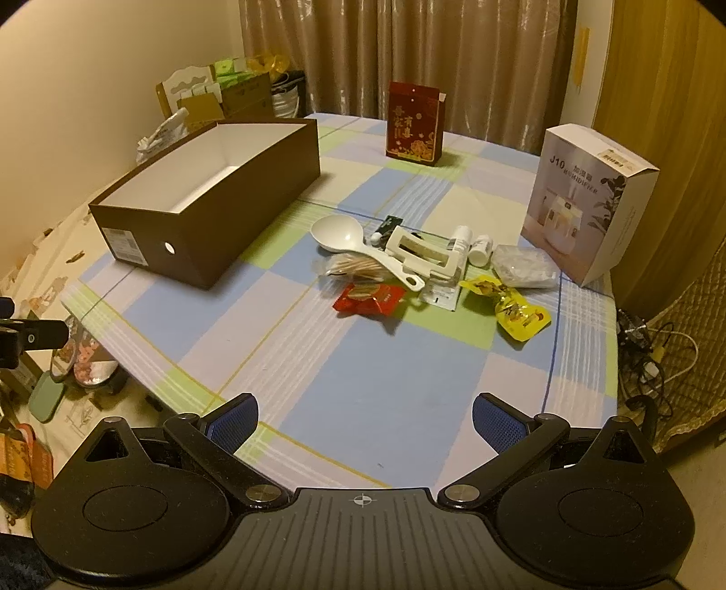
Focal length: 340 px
camera depth of the spot at pixel (227, 130): 57.7 cm
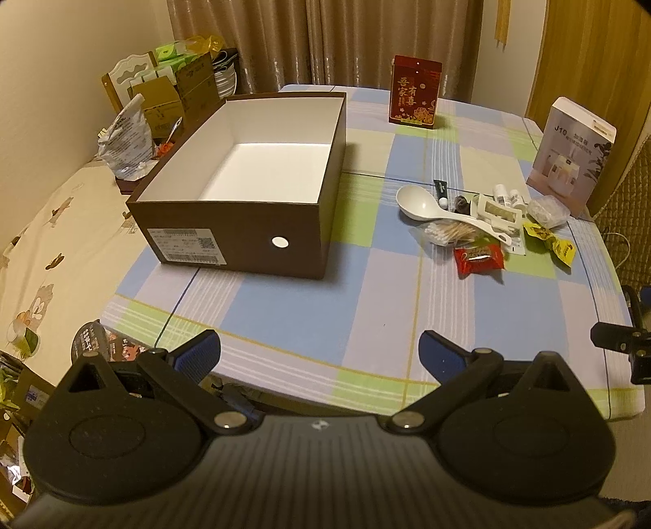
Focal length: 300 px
camera depth of the spot at pixel (77, 309): 70.2 cm
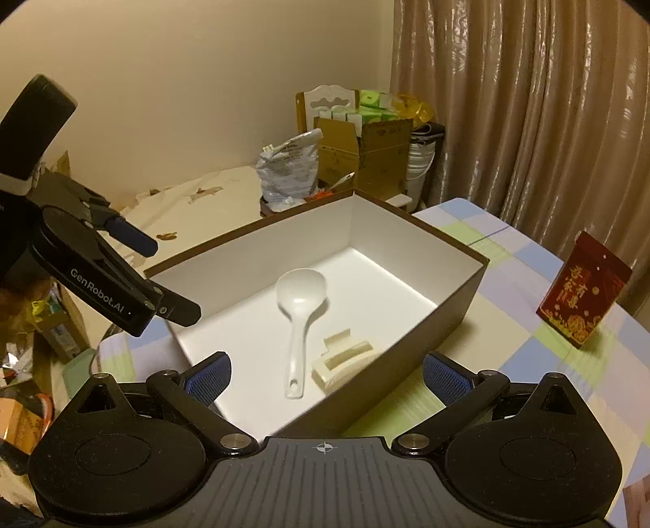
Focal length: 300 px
camera depth of the spot at pixel (332, 379): 32.4 cm
